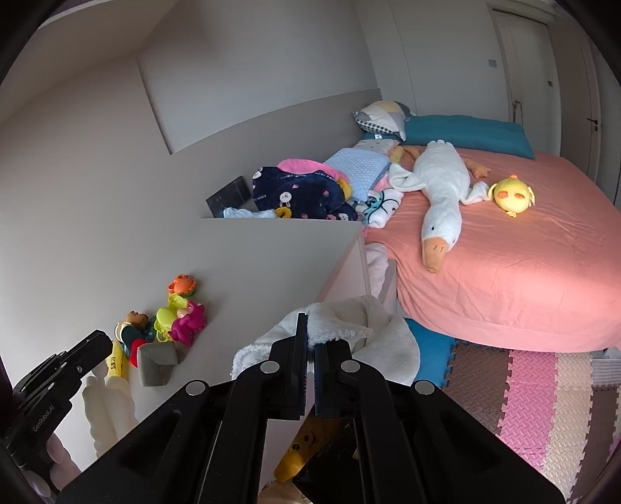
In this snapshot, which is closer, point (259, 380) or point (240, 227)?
point (259, 380)

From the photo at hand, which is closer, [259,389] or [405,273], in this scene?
[259,389]

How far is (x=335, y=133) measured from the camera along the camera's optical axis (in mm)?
1314

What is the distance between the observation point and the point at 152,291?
1.394 ft

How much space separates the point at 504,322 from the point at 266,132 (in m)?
1.17

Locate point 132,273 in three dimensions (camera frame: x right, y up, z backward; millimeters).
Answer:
(-460, -32, -490)

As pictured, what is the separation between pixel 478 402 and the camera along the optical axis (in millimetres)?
624

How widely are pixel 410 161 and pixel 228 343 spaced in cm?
143.2

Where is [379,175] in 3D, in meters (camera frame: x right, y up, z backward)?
(0.294, 0.370, -0.950)

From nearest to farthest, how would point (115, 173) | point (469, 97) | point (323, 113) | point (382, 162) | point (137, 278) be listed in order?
point (115, 173) → point (137, 278) → point (382, 162) → point (323, 113) → point (469, 97)

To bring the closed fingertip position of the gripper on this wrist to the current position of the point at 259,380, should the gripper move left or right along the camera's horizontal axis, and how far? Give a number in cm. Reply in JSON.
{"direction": "left", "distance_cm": 1.8}

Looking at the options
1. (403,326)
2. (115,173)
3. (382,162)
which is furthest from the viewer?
(382,162)

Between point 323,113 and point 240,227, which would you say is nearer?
point 240,227

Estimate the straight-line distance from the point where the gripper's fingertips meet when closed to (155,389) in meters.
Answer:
0.28

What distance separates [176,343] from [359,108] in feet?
6.55

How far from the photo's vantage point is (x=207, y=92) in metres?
0.57

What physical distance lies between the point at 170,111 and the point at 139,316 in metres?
0.55

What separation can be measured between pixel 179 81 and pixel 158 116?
141 millimetres

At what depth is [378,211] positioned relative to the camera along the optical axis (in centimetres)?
82.4

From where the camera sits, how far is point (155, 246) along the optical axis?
544mm

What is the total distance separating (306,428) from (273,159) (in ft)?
3.41

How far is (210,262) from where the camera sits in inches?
17.44

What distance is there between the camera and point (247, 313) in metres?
0.31

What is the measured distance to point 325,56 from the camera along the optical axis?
112.3 cm

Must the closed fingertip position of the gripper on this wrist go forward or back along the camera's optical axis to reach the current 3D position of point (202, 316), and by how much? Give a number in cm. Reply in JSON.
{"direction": "forward", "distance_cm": 17.8}

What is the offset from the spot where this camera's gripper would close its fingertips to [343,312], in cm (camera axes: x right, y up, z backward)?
(1.8, 0.6, -1.0)

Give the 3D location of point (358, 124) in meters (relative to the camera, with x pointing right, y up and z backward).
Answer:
(0.366, 1.057, -1.598)
